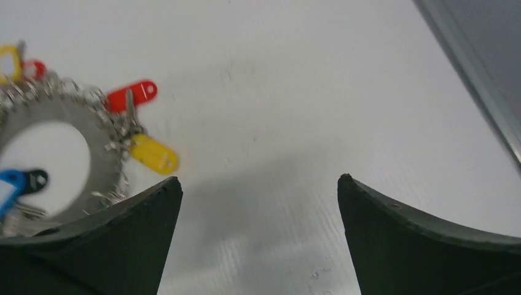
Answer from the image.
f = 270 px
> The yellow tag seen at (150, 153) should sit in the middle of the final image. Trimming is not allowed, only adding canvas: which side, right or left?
left
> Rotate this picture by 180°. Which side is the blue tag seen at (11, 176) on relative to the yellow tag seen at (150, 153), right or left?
right
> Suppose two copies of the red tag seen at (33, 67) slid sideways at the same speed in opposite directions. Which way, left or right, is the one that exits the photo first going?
left
